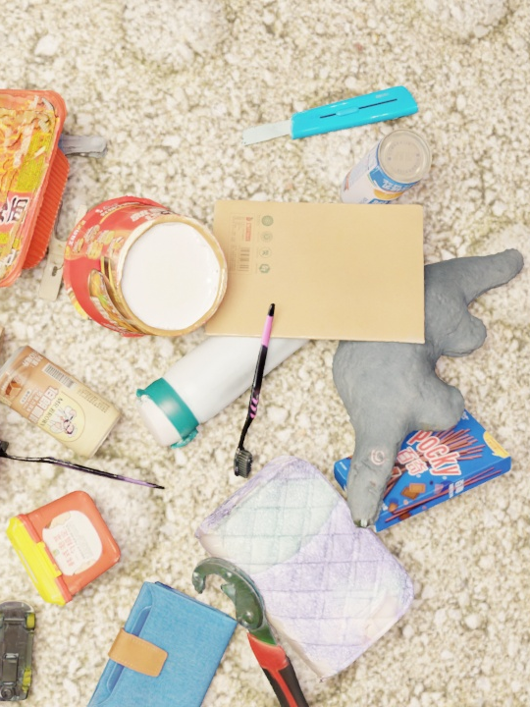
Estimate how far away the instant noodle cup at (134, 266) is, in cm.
83.8
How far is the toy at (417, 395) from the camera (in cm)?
90.0
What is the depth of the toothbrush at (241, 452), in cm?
86.8
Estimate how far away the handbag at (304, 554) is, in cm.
87.9
